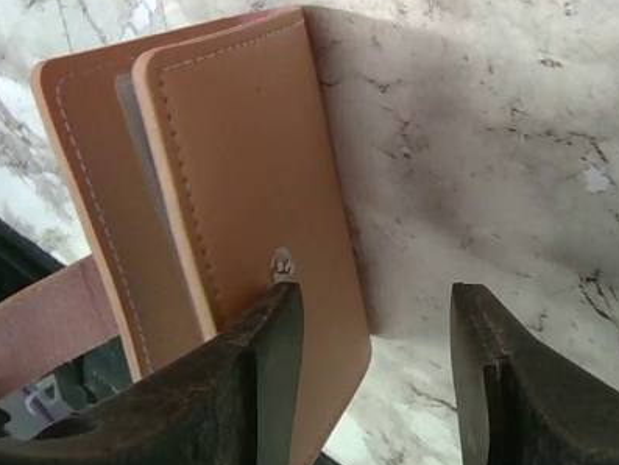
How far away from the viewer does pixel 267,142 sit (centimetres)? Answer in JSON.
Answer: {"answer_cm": 16.4}
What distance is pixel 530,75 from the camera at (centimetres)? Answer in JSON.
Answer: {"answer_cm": 14.1}
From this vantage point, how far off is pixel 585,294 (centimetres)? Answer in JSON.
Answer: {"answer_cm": 15.3}
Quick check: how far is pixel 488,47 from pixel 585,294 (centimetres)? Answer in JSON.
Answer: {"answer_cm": 6.2}
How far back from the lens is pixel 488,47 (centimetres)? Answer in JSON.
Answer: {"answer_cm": 14.6}
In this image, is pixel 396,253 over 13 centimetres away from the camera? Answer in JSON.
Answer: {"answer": true}
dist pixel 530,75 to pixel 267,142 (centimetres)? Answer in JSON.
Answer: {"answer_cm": 6.3}
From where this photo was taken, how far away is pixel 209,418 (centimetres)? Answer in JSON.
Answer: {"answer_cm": 8.4}
